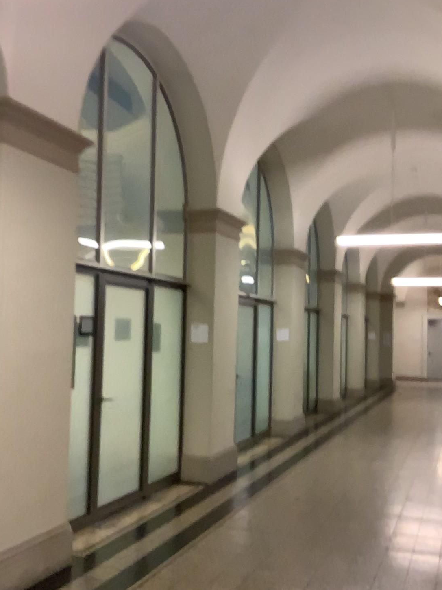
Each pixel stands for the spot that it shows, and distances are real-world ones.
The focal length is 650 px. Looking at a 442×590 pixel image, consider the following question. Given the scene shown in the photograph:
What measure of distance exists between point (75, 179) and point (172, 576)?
9.28 feet

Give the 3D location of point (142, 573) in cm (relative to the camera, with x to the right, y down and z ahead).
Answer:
(-51, 179, 422)

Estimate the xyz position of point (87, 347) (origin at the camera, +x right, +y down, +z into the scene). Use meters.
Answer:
(-1.00, 0.39, 4.92)

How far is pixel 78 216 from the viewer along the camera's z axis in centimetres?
489

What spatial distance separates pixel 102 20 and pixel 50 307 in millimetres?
2110

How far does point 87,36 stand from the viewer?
15.3 feet

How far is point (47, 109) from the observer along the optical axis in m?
4.49

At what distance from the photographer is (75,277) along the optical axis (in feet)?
15.8

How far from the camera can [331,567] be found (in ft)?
14.6

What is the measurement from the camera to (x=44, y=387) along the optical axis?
4.41 metres

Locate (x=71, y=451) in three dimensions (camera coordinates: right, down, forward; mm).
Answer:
(-1093, 1147, 4840)

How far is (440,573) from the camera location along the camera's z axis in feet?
14.0

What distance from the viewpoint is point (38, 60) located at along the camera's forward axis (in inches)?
172

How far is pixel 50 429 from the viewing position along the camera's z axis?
4.48 m
